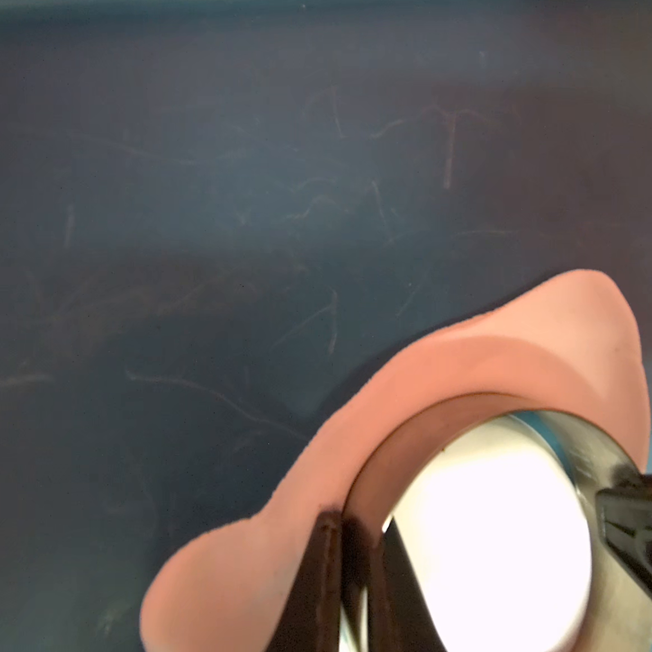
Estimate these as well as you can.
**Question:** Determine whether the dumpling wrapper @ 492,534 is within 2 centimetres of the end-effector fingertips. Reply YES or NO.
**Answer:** NO

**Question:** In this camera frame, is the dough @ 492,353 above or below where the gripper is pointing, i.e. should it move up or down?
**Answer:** up

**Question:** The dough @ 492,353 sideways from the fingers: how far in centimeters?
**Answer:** right by 4.0

